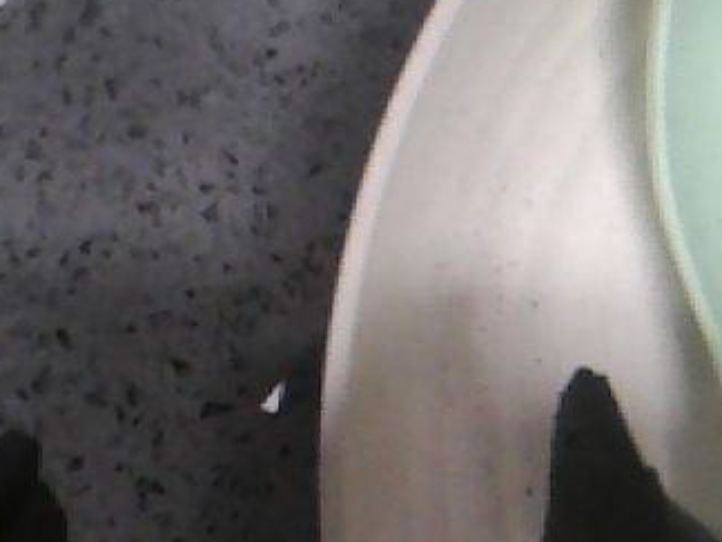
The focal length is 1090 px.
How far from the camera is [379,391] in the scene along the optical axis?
0.426ft

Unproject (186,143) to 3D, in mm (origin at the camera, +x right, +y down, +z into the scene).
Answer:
(-24, -18, 152)

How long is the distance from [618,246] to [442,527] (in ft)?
0.160

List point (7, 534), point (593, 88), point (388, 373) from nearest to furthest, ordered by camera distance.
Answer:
point (7, 534) → point (388, 373) → point (593, 88)

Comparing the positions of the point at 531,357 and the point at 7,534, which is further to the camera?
the point at 531,357

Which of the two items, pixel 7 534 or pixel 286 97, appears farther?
pixel 286 97

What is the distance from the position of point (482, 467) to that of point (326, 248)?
37mm

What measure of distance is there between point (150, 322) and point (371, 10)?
55 millimetres

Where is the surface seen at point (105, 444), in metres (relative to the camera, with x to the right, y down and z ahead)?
(-0.035, 0.024, 0.149)

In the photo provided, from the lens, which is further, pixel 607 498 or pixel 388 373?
pixel 388 373

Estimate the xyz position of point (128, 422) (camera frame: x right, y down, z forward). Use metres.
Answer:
(-0.032, 0.021, 0.149)

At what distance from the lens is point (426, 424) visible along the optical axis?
0.458 feet

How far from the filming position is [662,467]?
16.4 centimetres

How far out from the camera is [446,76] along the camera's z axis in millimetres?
128

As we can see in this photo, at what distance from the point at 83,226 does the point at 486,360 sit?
58mm

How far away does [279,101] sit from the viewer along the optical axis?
0.155m

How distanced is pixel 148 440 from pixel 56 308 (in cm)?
2.2

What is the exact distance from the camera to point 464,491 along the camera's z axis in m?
0.146

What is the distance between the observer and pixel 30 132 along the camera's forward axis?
0.486ft

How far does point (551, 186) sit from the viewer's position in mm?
154

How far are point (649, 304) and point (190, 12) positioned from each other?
0.079 metres

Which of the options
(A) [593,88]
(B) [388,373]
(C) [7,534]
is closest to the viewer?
(C) [7,534]

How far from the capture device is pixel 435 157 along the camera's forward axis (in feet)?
0.430
